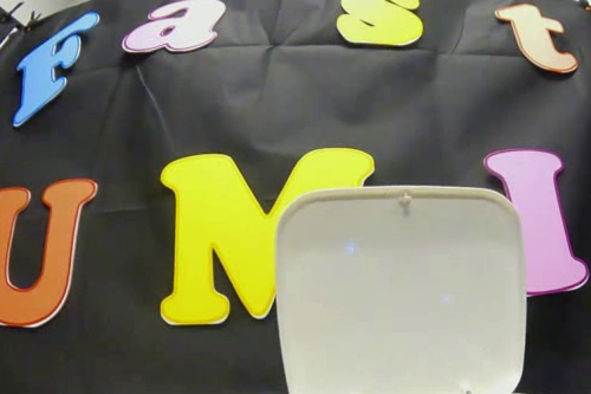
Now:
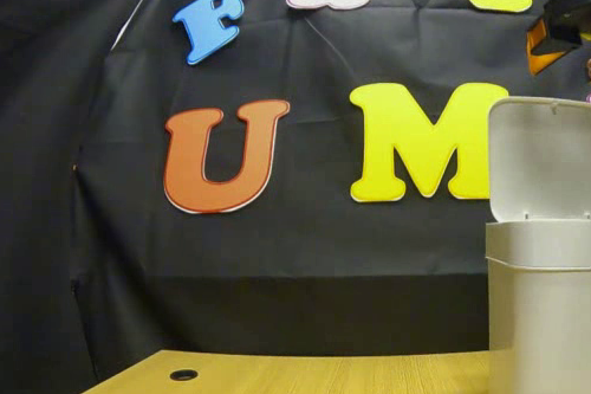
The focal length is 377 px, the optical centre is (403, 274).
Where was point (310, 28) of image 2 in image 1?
[138, 79]
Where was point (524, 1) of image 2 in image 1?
[412, 32]
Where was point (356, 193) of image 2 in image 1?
[167, 313]
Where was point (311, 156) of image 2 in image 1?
[117, 258]
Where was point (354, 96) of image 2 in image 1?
[166, 174]
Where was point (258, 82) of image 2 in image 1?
[72, 152]
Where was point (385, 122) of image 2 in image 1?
[202, 211]
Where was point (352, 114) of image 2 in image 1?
[163, 199]
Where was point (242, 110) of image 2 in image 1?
[48, 192]
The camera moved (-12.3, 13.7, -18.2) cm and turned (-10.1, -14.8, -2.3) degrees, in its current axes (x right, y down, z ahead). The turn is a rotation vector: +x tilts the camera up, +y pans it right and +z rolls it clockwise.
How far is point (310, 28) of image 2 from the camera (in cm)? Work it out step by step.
Same point in image 1: (138, 79)
Lens distortion: too large to triangulate
Depth by eye ≈ 69.0 cm
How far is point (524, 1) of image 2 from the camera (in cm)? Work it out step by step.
Same point in image 1: (412, 32)
Lens distortion: too large to triangulate
Depth by eye ≈ 69.3 cm
